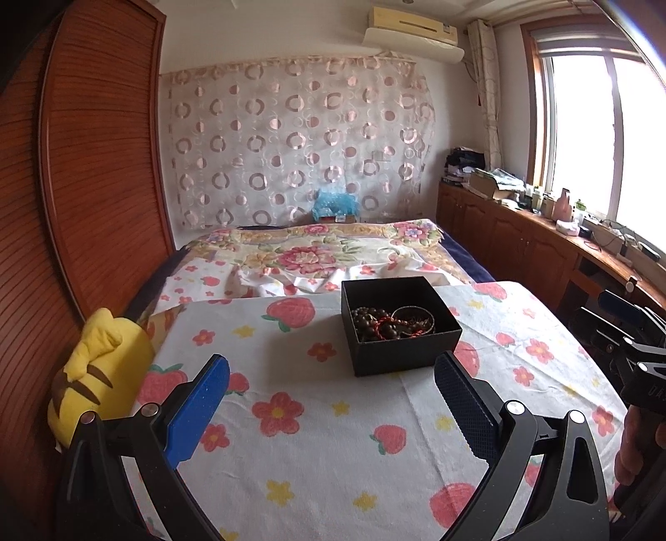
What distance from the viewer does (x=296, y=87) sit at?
1.55 metres

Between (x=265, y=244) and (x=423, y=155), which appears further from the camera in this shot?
(x=423, y=155)

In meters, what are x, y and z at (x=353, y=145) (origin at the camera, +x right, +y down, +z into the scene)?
(0.168, -1.121, 1.865)

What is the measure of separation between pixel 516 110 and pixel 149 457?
7.957 feet

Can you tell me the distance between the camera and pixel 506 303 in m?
0.40

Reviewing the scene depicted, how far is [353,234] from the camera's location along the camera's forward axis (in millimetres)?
1385

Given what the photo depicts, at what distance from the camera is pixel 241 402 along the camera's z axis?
24.8 cm

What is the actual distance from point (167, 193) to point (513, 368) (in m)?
2.42

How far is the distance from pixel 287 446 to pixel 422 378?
171mm

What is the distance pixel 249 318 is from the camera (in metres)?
0.38

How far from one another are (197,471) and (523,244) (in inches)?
67.38

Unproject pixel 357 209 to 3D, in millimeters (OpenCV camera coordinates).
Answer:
(203, -604, 2030)

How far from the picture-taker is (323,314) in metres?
0.39

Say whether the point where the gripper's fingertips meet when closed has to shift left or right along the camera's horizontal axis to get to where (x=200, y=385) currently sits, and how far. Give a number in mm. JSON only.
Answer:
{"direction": "left", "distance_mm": 49}

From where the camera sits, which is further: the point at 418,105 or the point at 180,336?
the point at 418,105

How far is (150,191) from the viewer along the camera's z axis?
35.86 inches

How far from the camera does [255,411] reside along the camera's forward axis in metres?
0.24

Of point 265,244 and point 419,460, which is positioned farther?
point 265,244

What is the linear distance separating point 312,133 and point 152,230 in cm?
141.8

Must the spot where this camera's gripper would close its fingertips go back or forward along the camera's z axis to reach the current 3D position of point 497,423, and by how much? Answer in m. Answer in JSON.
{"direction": "back", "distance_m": 0.074}

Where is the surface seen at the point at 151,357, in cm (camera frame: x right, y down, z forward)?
(-44.7, 18.3, 49.8)

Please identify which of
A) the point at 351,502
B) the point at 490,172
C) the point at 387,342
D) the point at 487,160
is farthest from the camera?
the point at 487,160

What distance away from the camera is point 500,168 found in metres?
1.66

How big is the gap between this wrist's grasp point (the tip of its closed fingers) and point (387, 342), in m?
0.14

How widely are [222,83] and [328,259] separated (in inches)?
67.43

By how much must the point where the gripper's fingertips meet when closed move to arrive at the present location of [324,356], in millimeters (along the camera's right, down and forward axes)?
(-10, 57, 181)

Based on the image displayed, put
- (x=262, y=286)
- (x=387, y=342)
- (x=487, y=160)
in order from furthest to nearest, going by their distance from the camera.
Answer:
(x=487, y=160) > (x=262, y=286) > (x=387, y=342)
